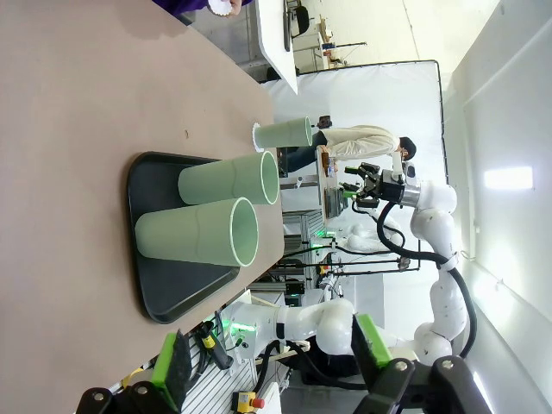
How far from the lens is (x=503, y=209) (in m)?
2.634

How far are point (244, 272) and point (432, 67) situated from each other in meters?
3.283

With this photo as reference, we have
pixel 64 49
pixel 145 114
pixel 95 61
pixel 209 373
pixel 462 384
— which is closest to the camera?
pixel 462 384

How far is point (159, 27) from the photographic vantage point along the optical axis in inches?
18.11

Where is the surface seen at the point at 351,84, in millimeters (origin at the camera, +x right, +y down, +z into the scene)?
(862, -1387, 3110)

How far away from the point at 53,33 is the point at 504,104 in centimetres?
349.3

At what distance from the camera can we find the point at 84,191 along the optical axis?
0.326 m

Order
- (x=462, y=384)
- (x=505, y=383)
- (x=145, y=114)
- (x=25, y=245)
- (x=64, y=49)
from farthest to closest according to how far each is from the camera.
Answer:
(x=505, y=383) → (x=145, y=114) → (x=64, y=49) → (x=25, y=245) → (x=462, y=384)

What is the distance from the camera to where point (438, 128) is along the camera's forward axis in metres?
2.973

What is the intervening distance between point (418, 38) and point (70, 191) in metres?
4.243

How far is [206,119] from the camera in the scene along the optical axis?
656 millimetres

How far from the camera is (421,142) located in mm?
3030

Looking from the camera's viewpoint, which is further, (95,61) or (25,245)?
(95,61)

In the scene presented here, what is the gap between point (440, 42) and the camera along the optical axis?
3162mm

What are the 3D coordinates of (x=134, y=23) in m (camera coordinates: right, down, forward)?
(-0.214, -0.298, 0.395)

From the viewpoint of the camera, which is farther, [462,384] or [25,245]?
[25,245]

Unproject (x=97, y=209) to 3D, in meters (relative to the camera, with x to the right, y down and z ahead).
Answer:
(-0.215, -0.005, 0.345)

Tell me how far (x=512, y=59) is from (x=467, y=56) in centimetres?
98.3

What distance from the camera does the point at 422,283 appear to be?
124.11 inches

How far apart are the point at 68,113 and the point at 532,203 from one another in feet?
10.415

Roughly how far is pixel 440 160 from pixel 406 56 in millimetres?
1409

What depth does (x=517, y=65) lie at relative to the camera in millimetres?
2043

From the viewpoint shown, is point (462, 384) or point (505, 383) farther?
point (505, 383)
